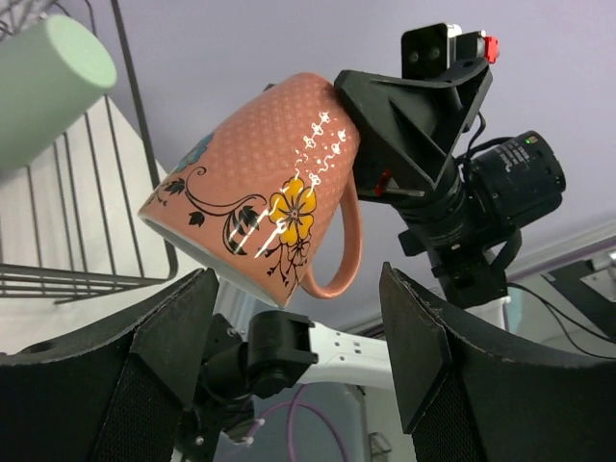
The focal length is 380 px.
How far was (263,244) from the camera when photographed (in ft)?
0.485

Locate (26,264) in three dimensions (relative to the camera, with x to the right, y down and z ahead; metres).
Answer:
(-0.262, 0.028, 0.339)

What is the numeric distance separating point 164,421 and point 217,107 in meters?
0.581

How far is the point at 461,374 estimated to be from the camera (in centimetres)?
7.8

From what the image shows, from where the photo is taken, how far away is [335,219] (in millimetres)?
721

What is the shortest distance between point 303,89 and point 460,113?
0.104 meters

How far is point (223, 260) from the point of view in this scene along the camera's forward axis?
14.4 cm

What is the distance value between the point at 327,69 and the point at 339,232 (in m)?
0.295

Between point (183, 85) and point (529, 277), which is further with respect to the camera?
point (529, 277)

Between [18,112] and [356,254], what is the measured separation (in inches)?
11.24

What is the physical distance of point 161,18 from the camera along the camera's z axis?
0.552m

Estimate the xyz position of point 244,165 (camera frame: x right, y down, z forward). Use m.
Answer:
(-0.028, -0.028, 0.153)

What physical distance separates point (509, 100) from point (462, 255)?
0.406m

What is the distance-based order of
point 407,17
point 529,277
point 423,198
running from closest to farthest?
point 423,198 < point 407,17 < point 529,277

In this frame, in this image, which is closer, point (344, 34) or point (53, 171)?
point (53, 171)

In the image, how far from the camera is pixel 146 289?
46.8 centimetres

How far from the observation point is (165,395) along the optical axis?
0.344ft

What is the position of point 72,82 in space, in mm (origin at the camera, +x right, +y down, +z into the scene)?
(-181, -114, 279)

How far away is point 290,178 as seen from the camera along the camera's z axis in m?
0.156

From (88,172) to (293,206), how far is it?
402 mm

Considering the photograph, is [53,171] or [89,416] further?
[53,171]

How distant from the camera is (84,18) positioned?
0.546m

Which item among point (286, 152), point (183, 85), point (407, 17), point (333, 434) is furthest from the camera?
point (333, 434)
